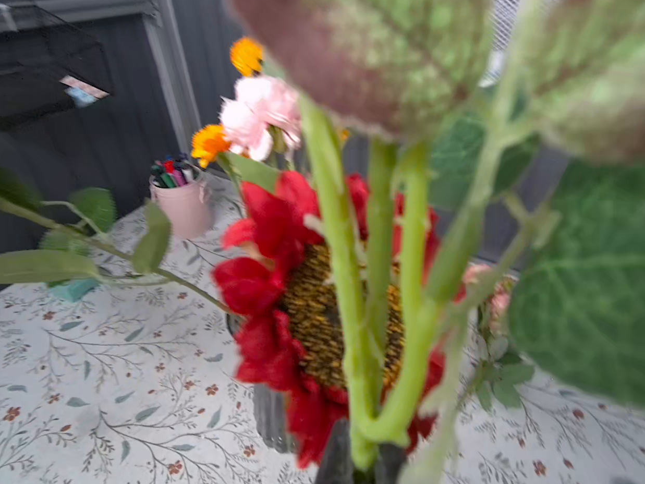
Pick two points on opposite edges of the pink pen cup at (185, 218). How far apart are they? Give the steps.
Physical span ≈ 10.9 cm
Edges: (177, 187), (191, 238)
Apparent span = √((191 - 177)² + (238 - 187)²) = 53 px
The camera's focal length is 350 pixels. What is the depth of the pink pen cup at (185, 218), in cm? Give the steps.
Distance = focal length · physical span / apparent span = 350 · 10.9 / 53 = 72.0 cm
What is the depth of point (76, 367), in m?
0.526
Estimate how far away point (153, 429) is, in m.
0.467
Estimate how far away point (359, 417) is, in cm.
8.4
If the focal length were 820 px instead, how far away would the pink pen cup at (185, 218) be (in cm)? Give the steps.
Distance = focal length · physical span / apparent span = 820 · 10.9 / 53 = 168.6 cm
